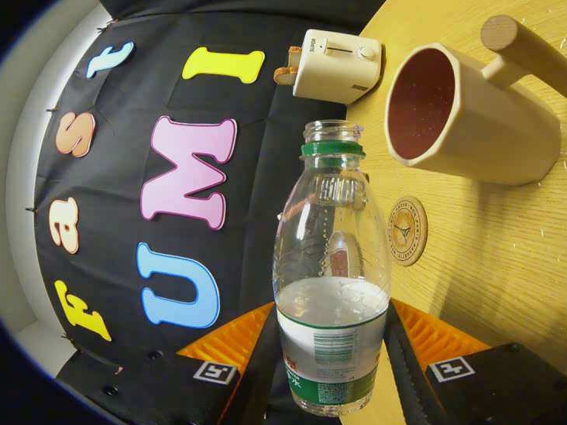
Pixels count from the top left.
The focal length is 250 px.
Question: Which object lies further away from the lens, the surface at x=421, y=49 or the small round wooden coaster at x=407, y=231? Format: JSON
Answer: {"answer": "small round wooden coaster at x=407, y=231"}

Question: Compare the surface at x=433, y=154 with the large cream-coloured faceted cup at x=476, y=121: which one is closer to the camera? Format: JSON
Answer: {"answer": "large cream-coloured faceted cup at x=476, y=121"}

Question: Please report the distance between the lens and the small cream toaster at x=337, y=66. (Unit: mm) Format: JSON
Answer: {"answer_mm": 388}

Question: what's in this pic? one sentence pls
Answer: A gripper with orange fingers holds a clear plastic bottle near a wooden table with a faceted mug, a toy-like toaster and a round coaster, with colourful letters on a black cloth behind.

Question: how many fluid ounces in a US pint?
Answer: A US pint is 16 US fluid ounces.

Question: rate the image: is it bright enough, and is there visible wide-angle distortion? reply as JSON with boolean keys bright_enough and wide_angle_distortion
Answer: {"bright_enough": true, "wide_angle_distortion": true}

